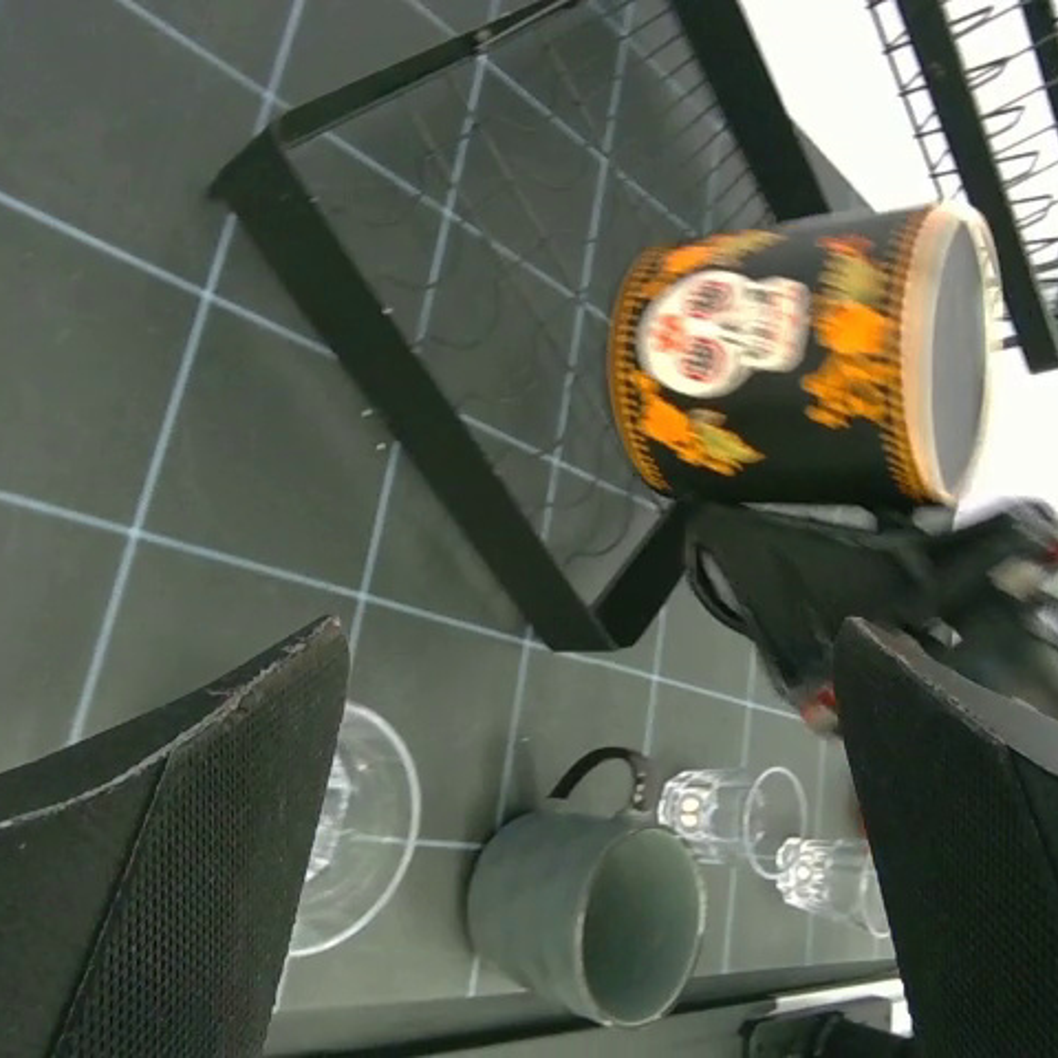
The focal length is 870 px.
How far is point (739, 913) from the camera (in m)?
0.589
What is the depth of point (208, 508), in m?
0.362
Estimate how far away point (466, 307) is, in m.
0.472
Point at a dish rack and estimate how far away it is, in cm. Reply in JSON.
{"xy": [1026, 120], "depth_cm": 53.5}
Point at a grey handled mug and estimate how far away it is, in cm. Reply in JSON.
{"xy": [569, 904], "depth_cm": 37.7}
